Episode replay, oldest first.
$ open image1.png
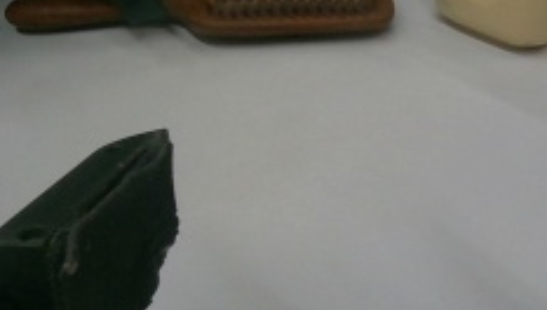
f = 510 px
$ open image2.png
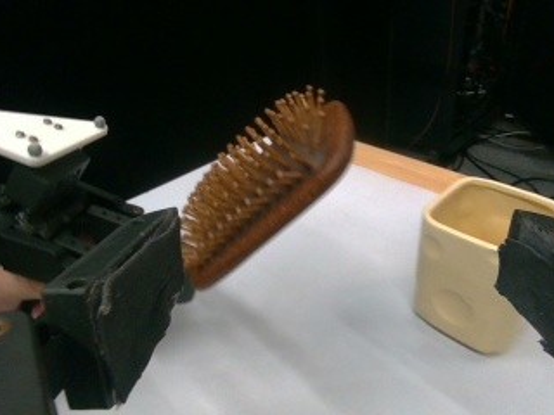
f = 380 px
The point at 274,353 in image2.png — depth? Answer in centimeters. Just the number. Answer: 31.5
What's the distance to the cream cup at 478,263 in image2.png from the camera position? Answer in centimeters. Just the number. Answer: 24.1
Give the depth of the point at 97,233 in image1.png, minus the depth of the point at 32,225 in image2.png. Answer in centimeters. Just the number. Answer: -16.0
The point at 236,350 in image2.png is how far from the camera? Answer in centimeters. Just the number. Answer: 32.4
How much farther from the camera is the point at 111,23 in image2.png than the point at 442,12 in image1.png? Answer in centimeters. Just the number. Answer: 72.4
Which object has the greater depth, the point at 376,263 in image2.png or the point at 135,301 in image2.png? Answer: point at 376,263 in image2.png
